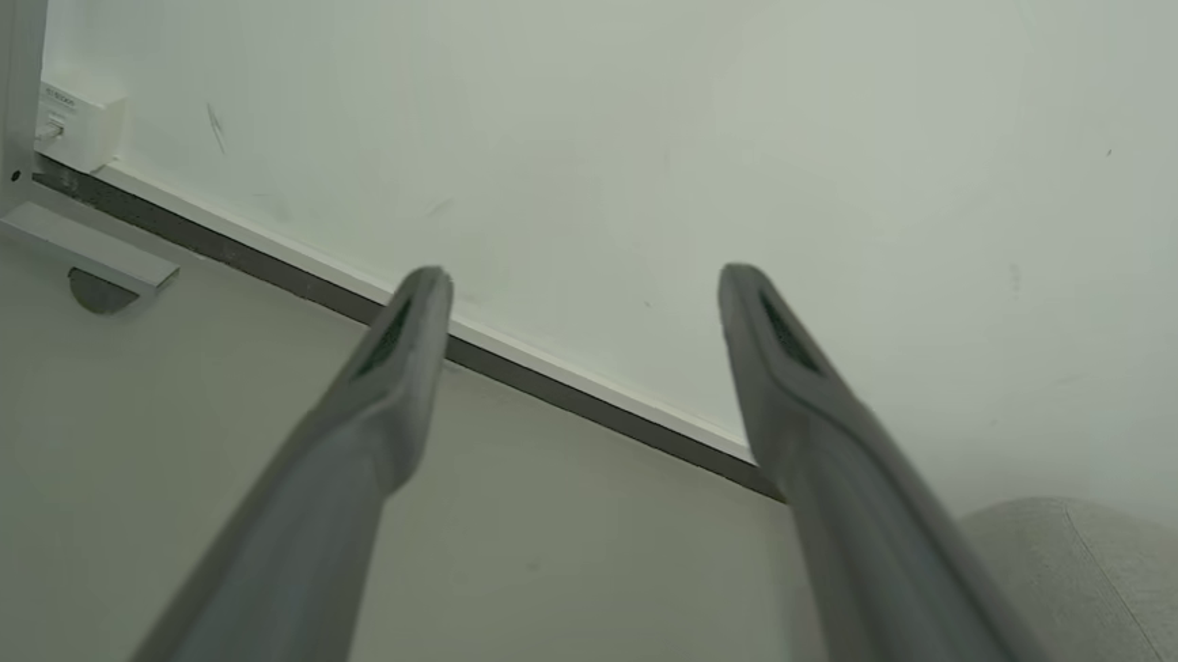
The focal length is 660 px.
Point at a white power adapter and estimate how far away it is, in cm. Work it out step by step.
Location: (82, 106)
Endpoints: (71, 167), (86, 79)
Span in pixels = √((86 − 71)² + (167 − 79)²) = 89 px
Real span ≈ 10.1 cm
Depth = focal length × real span ÷ span in pixels = 660 × 10.1 ÷ 89 = 74.9 cm
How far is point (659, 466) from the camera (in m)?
0.880
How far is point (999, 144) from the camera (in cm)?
68.7
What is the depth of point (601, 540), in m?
0.745
